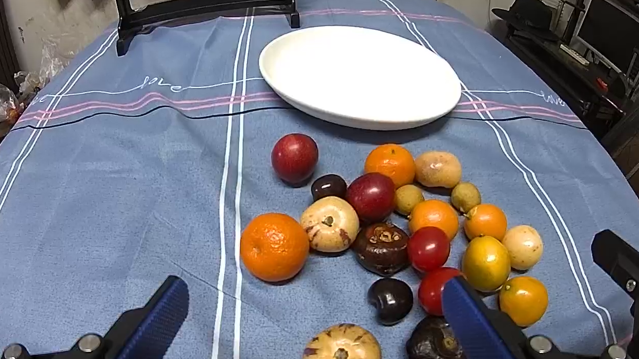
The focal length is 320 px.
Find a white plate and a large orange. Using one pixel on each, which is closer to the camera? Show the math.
White plate: pixel (349, 76), depth ≈ 39.6 cm
Large orange: pixel (272, 243), depth ≈ 19.4 cm
Comparison: 19.4 < 39.6
Closer: large orange
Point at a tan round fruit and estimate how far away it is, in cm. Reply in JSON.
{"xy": [344, 358], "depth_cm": 15.5}
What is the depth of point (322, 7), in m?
0.59
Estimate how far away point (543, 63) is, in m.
0.90
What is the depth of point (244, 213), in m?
0.24
